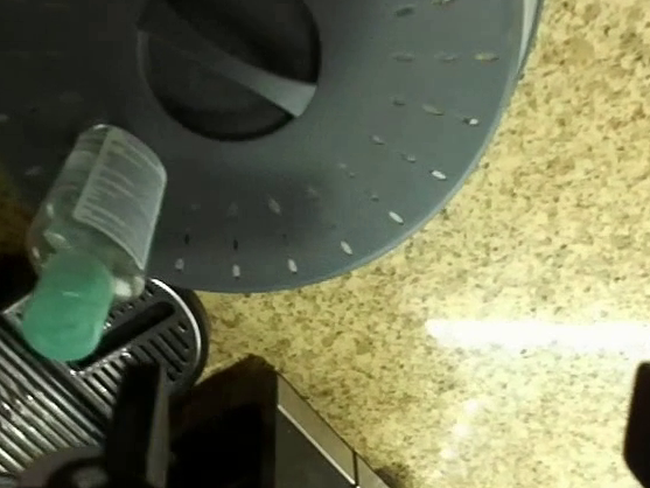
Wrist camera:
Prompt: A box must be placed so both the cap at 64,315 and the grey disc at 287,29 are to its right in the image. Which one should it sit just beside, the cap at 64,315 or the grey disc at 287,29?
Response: The cap

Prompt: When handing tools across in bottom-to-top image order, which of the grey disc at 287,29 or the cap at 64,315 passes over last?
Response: The grey disc

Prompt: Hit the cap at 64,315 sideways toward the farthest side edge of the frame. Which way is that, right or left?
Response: Right

